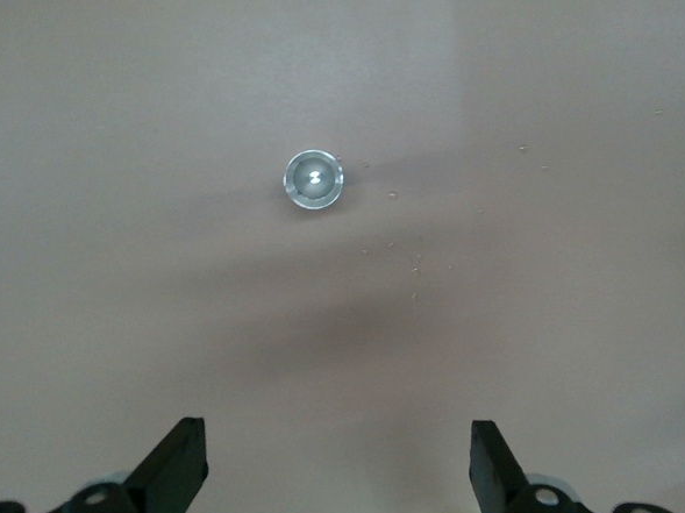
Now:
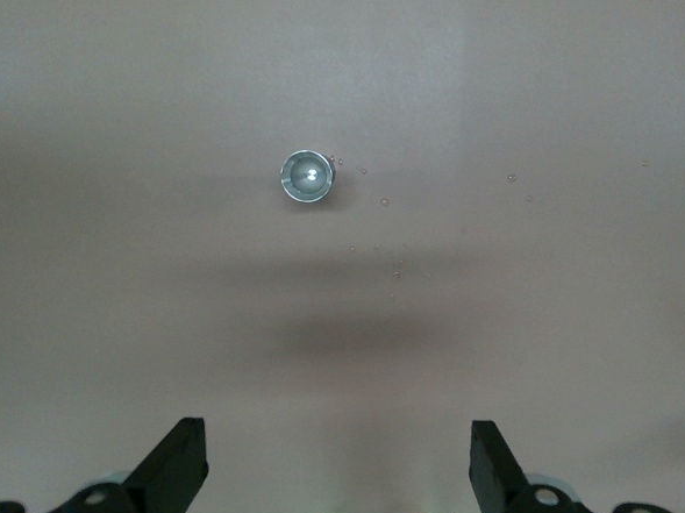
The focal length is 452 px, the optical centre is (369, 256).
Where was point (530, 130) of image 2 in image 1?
[536, 94]
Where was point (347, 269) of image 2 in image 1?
[362, 274]
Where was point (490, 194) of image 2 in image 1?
[503, 169]
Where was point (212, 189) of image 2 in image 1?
[201, 209]
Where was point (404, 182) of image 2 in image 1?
[410, 170]
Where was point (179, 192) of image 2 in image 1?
[164, 219]
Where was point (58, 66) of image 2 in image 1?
[0, 97]
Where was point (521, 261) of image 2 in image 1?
[544, 235]
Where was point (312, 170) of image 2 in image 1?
[314, 172]
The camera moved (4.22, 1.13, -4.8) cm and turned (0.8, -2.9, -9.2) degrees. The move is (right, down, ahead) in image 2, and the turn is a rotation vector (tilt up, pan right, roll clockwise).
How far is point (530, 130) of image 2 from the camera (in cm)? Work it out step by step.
Same point in image 1: (536, 94)
Lens distortion: small
With the camera's turn undone = (536, 94) rotated by (-0.8, 2.9, 9.2) degrees = (586, 129)
Shift in x = 586 - 530 = 56 px
Pixels from centre = 586 - 369 = 217 px
Depth = (focal length · move right - pixels from centre · move ahead) / shift = (452 · 4.22 - 217 · (-4.8)) / 56 = (1907.44 - (-1041.6)) / 56 = 2949.04 / 56 = 52.7 cm
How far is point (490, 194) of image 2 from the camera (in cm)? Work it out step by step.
Same point in image 1: (503, 169)
Lens distortion: small
With the camera's turn undone = (503, 169) rotated by (-0.8, 2.9, 9.2) degrees = (540, 199)
Shift in x = 540 - 490 = 50 px
Pixels from centre = 540 - 369 = 171 px
Depth = (focal length · move right - pixels from centre · move ahead) / shift = (452 · 4.22 - 171 · (-4.8)) / 50 = (1907.44 - (-820.8)) / 50 = 2728.24 / 50 = 54.6 cm
